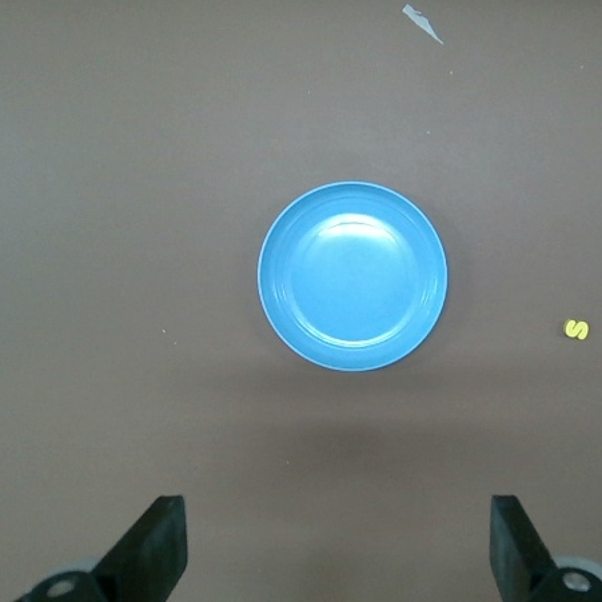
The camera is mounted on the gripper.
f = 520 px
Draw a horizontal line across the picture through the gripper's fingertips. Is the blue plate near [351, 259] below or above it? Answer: In the picture, the blue plate near [351, 259] is above the gripper's fingertips.
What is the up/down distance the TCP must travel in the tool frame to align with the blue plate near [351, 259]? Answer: In the tool frame, the up-or-down offset from the tool line to the blue plate near [351, 259] is 0.083 m up.
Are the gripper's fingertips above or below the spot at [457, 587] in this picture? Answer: In the picture, the gripper's fingertips are above the spot at [457, 587].
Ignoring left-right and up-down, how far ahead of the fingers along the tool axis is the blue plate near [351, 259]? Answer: Projected onto the approach axis, the distance from the fingertips to the blue plate near [351, 259] comes to 0.398 m.
